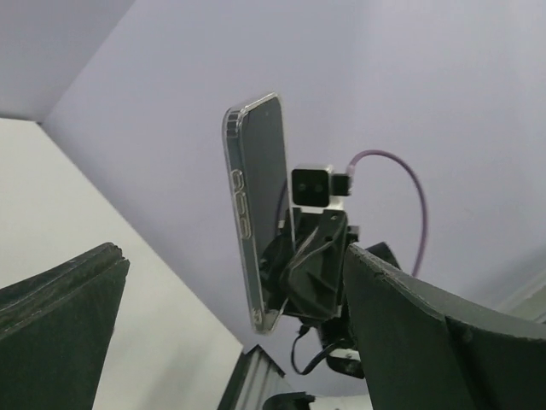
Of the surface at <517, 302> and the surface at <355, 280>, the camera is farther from the surface at <517, 302>.
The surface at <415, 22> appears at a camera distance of 0.731 meters.
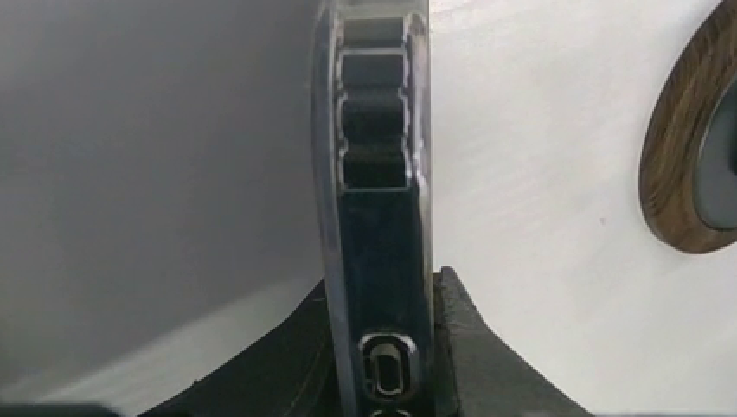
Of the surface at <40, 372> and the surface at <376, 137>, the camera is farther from the surface at <40, 372>.
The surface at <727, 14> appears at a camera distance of 0.189 meters.
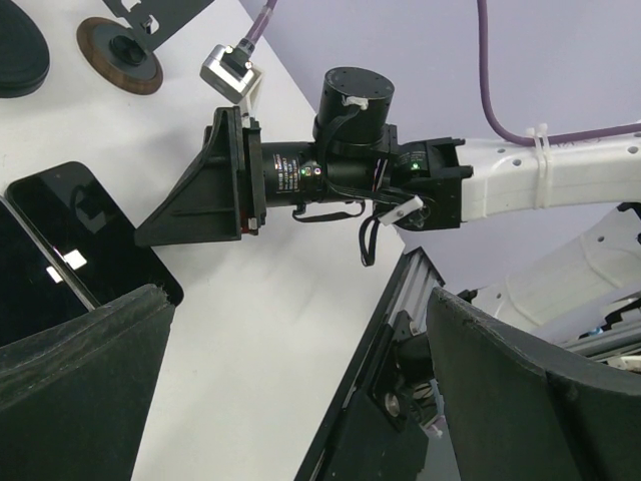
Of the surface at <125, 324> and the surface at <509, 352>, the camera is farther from the surface at <125, 324>.
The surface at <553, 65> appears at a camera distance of 0.677 meters.
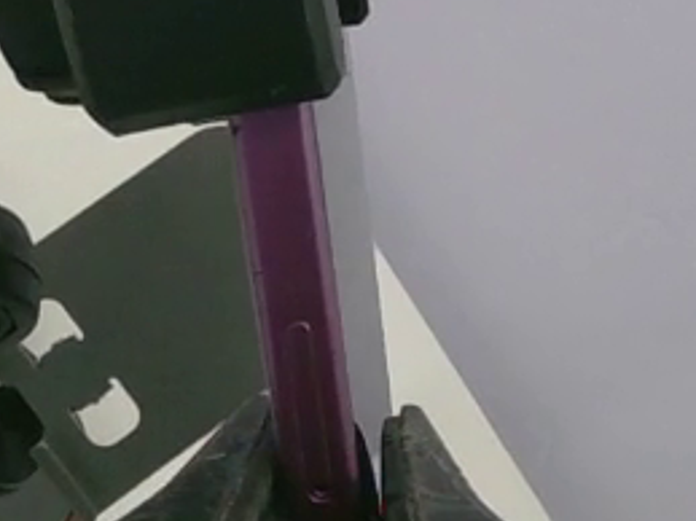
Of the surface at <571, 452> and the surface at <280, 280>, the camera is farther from the surface at <571, 452>.
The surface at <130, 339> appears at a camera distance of 0.311 meters.
